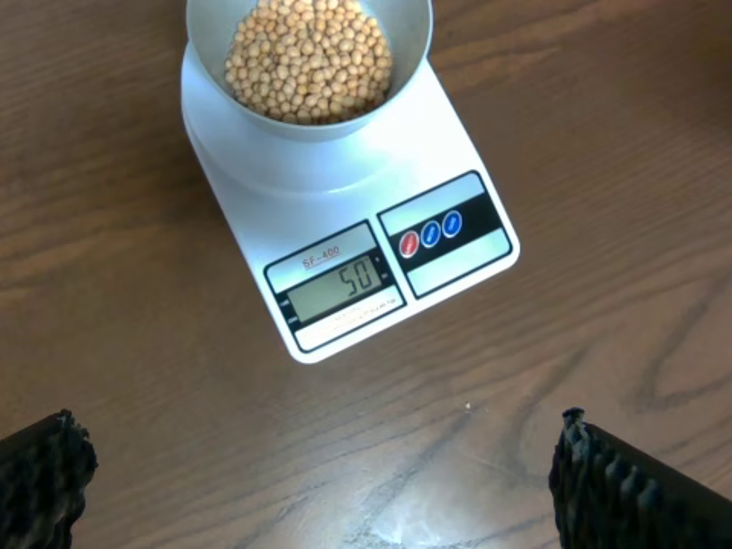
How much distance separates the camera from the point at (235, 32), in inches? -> Roughly 10.6 in from the viewpoint.
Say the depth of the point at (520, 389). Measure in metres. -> Depth: 0.308 m.
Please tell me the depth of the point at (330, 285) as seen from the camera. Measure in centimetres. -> The point at (330, 285) sits about 28.4 cm away.
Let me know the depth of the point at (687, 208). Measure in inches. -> Somewhere near 13.4 in.
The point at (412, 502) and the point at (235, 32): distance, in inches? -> approx 11.2 in
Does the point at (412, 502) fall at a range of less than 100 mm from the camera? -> No.
